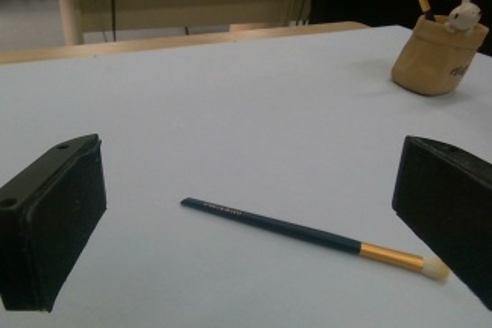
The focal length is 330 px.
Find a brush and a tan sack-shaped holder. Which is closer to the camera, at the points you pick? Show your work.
Brush: pixel (428, 266), depth ~ 18.2 cm
Tan sack-shaped holder: pixel (438, 52), depth ~ 36.4 cm
Comparison: 18.2 < 36.4
Answer: brush
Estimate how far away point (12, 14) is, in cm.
264.1
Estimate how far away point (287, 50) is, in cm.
47.5
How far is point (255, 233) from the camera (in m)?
0.198
